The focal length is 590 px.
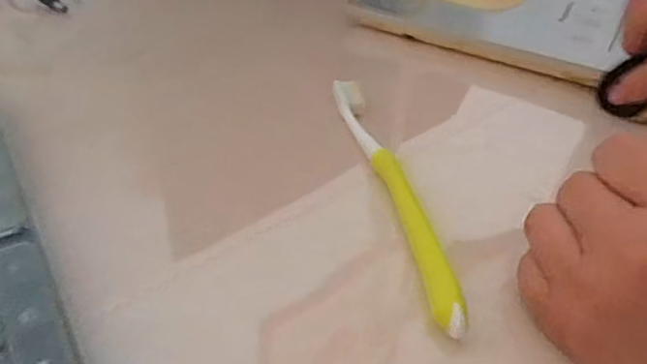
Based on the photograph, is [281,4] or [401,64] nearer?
[401,64]

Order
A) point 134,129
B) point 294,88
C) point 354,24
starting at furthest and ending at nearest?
1. point 354,24
2. point 294,88
3. point 134,129

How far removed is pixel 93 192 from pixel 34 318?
3.56 inches

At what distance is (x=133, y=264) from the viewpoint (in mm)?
265

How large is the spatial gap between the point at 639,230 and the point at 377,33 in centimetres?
26.6

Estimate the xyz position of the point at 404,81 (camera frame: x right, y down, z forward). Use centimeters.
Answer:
(5.4, -6.7, 39.5)

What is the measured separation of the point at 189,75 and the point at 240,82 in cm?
3.6

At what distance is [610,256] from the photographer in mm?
216

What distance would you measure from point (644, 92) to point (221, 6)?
0.301m

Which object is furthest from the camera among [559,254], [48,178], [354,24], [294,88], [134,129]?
[354,24]

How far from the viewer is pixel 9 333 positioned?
0.215 m

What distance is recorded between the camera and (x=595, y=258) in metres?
0.221

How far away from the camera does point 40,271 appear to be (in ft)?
0.786

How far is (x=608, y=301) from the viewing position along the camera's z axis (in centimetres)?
21.0

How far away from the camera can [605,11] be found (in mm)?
424

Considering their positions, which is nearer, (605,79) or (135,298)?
(135,298)

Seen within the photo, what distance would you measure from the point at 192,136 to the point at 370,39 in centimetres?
16.6

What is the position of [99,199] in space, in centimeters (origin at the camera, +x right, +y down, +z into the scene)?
(-11.1, 0.9, 29.4)

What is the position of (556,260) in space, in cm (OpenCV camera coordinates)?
(9.2, 3.1, 23.5)

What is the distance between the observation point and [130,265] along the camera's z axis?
0.868ft

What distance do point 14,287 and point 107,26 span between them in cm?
26.4

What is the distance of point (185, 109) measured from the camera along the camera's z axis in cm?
35.5

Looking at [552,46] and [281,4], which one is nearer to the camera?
[552,46]
